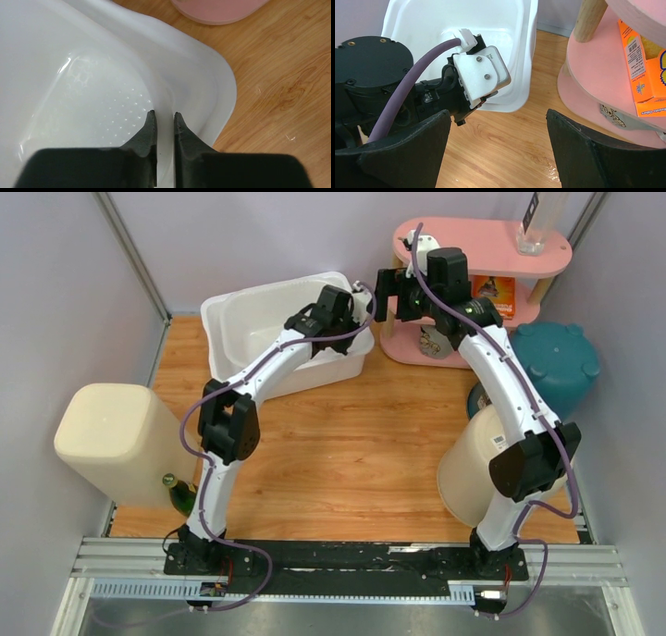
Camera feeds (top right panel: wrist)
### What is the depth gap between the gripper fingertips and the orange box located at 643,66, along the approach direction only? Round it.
The approach depth from the fingertips to the orange box located at 643,66 is about 8 centimetres.

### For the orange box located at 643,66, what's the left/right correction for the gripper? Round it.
The left/right gap between the gripper fingers and the orange box located at 643,66 measures 19 centimetres to the right.

